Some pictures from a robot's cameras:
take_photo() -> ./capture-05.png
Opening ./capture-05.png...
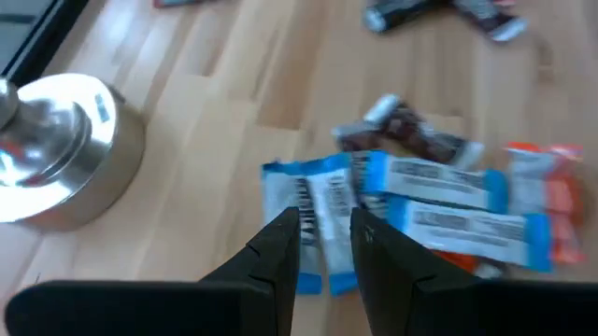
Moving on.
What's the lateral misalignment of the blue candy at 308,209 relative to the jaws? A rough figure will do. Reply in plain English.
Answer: Something like 5 millimetres to the left.
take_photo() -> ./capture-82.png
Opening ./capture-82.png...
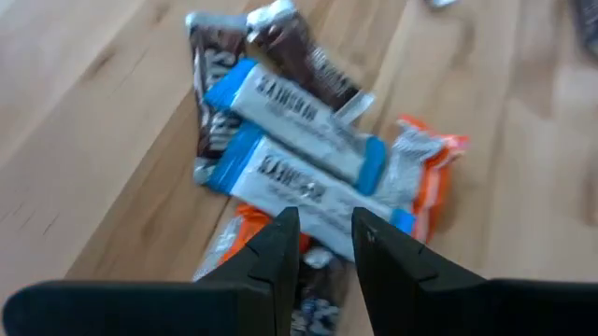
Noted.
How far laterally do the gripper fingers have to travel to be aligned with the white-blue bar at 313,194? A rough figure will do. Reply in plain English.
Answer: Should be 5 millimetres to the left.
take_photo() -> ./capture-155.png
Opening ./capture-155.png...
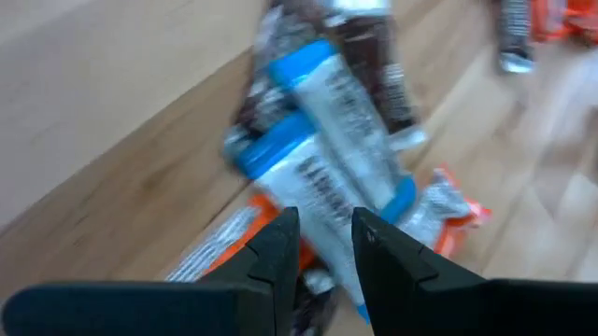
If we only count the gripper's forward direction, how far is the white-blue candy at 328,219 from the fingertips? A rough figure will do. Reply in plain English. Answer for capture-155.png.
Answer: Around 10 millimetres forward.
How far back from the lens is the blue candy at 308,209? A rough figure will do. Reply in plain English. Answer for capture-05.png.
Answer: It's about 206 millimetres away.
